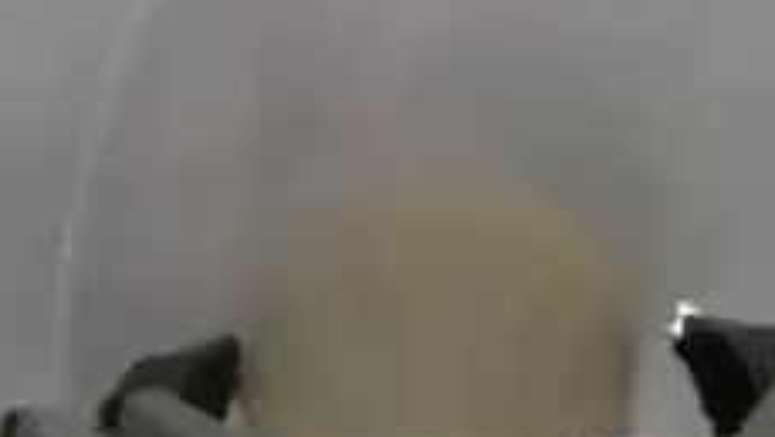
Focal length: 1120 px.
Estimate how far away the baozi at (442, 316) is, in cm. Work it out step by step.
Actual size ≈ 7.7 cm
Edges: (265, 316), (627, 316)
Apparent size = 627 - 265 = 362 px
Depth = focal length · actual size / apparent size = 1120 · 7.7 / 362 = 23.8 cm
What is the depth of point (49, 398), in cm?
22.9
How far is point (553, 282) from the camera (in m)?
0.228
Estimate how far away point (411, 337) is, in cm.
24.0
